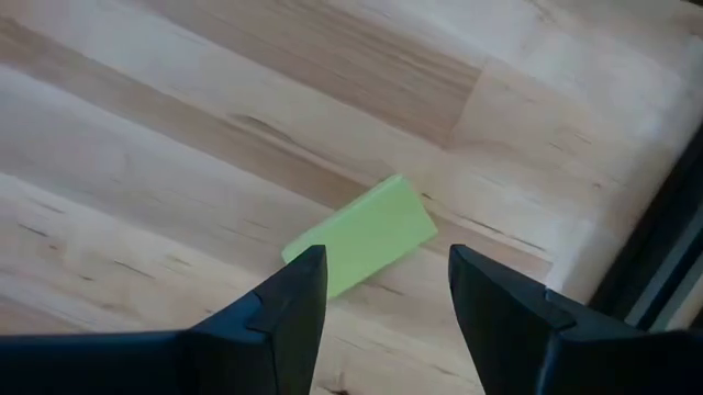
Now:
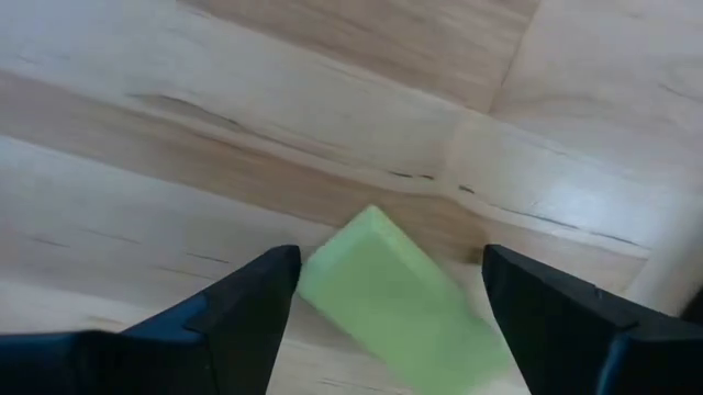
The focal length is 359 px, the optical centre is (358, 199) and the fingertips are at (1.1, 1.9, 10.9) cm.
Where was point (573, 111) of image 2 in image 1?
[498, 153]
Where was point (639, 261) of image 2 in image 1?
[548, 263]
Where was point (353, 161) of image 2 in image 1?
[355, 169]
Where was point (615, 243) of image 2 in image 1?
[530, 247]
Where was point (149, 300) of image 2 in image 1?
[212, 250]
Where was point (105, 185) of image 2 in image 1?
[203, 167]
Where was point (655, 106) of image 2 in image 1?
[548, 156]
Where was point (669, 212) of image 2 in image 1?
[565, 229]
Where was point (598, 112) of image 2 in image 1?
[513, 156]
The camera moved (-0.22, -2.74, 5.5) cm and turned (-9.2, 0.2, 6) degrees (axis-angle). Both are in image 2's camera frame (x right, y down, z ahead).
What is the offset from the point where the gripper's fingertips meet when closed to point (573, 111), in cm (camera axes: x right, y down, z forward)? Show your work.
In image 1: (498, 153)
Lens distortion: small
With the camera's turn undone = (498, 153) rotated by (9.2, -0.2, -6) degrees = (493, 78)
Shift in x = 493 − 573 = -80 px
Pixels from centre = 493 − 358 = 135 px
Depth = (focal length × move right − pixels from centre × move ahead) ÷ shift = (359 × (-0.22) − 135 × 5.5) ÷ (-80) = (-78.98 − 742.5) ÷ (-80) = -821.48 ÷ (-80) = 10.3 cm
Right of the camera ≈ 6.3 cm
Down from the camera ≈ -2.6 cm
Offset = (right, down, depth) − fingertips = (6.3, -2.6, 10.3) − (1.1, 1.9, 10.9) = (5.2, -4.5, -0.6) cm
If I closed now, would that point be between the fingertips? no
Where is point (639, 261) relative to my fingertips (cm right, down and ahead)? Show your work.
In image 1: (548, 263)
Lens distortion: small
With the camera's turn undone = (548, 263) rotated by (9.2, -0.2, -6) degrees = (547, 185)
Shift in x = 547 − 639 = -92 px
Pixels from centre = 547 − 358 = 189 px
Depth = (focal length × move right − pixels from centre × move ahead) ÷ shift = (359 × (-0.22) − 189 × 5.5) ÷ (-92) = (-78.98 − 1039.5) ÷ (-92) = -1118.48 ÷ (-92) = 12.2 cm
Right of the camera ≈ 9.7 cm
Down from the camera ≈ 2.2 cm
Offset = (right, down, depth) − fingertips = (9.7, 2.2, 12.2) − (1.1, 1.9, 10.9) = (8.6, 0.3, 1.3) cm
If I closed now, would that point be between the fingertips? no
